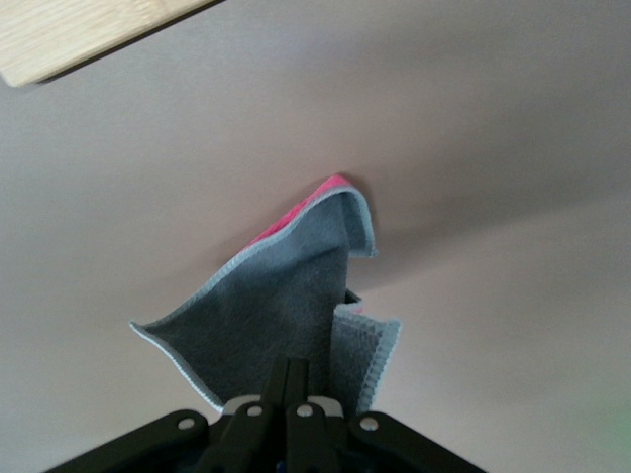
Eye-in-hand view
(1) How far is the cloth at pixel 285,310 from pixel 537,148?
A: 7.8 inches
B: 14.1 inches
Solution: A
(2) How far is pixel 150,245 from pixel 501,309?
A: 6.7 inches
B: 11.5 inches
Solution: B
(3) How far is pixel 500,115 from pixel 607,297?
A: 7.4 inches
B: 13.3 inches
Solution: A
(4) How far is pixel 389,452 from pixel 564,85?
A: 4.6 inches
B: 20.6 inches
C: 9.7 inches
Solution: C
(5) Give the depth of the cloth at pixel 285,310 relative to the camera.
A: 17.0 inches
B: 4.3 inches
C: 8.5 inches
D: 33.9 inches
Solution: C
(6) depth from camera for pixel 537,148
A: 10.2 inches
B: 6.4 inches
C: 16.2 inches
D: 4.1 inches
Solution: A
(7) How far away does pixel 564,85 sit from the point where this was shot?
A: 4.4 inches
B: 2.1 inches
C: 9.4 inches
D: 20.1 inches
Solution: C
